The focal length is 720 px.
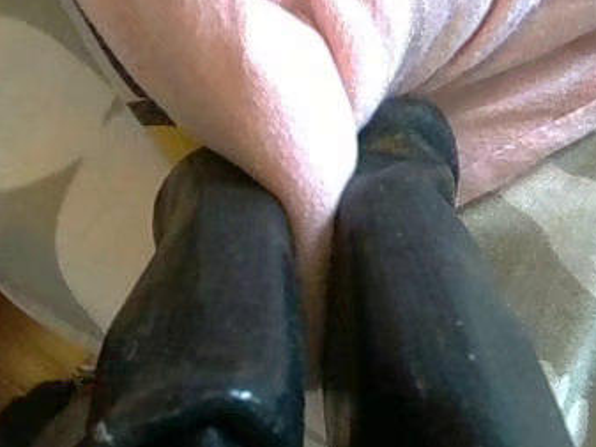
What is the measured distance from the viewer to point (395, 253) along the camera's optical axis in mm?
61

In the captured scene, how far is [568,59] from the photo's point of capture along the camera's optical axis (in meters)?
0.106

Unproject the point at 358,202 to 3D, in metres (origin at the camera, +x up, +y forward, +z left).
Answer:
(0.002, 0.067, -0.006)

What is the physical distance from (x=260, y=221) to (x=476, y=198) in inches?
2.35

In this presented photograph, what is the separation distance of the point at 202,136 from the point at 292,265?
0.062 feet

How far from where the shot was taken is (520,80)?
0.348ft

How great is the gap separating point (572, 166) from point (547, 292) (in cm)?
2.1

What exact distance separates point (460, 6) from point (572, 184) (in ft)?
0.149

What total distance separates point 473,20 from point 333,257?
3.7 cm

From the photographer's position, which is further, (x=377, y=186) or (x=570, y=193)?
(x=570, y=193)

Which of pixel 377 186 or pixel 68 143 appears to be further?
pixel 68 143

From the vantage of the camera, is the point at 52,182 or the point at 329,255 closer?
the point at 329,255

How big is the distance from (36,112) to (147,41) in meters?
0.053

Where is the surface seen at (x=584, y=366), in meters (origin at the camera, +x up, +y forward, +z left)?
(-0.022, 0.110, -0.044)

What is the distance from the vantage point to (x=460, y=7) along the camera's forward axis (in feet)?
0.271

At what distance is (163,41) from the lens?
69mm

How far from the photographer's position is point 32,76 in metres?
0.110

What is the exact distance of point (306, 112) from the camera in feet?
0.221

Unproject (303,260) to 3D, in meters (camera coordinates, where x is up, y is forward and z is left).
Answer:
(-0.004, 0.070, 0.000)

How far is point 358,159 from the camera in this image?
0.243ft

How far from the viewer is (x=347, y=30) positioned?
7.4cm
